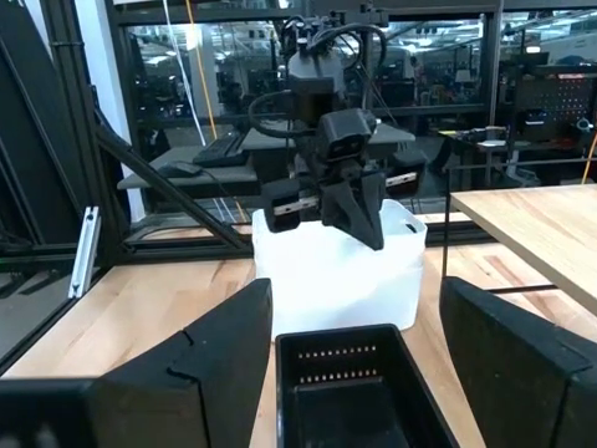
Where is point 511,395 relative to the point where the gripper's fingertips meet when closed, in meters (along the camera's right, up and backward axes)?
(0.022, -0.013, 0.037)

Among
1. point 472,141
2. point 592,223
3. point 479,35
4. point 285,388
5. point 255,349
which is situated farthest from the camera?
point 479,35

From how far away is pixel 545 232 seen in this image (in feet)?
1.184

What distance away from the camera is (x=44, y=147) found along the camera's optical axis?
2.733m

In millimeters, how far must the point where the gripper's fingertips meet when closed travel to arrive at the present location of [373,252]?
340

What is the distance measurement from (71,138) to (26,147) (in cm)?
235.3

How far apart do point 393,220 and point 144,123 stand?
11.403ft

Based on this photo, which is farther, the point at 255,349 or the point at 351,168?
the point at 351,168

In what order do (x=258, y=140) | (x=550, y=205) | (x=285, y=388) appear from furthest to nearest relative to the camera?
1. (x=258, y=140)
2. (x=550, y=205)
3. (x=285, y=388)

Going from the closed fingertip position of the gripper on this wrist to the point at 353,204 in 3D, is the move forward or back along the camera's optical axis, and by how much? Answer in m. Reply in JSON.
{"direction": "forward", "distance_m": 0.323}

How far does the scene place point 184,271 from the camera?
27.02 inches

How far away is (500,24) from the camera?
10.502 ft

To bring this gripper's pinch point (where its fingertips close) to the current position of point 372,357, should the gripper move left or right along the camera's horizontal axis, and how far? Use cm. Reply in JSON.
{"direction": "right", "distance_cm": 5.3}

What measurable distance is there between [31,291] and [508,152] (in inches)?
95.25

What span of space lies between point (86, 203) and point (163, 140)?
10.023ft

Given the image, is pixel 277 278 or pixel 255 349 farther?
pixel 277 278

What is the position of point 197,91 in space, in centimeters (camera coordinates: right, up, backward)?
(-85.6, 112.7, -346.9)

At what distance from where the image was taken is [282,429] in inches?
10.92

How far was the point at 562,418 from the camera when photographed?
58mm

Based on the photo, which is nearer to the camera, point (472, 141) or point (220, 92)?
point (472, 141)

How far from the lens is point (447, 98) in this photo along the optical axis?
3.357 metres

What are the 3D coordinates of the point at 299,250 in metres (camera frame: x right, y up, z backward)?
(0.001, -0.029, -0.440)

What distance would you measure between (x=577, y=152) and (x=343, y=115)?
248.1cm

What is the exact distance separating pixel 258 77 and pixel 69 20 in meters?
2.964

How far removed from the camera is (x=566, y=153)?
2.309 m

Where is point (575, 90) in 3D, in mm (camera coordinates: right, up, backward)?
(1547, 749, -2140)

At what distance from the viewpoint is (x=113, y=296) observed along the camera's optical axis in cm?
61.9
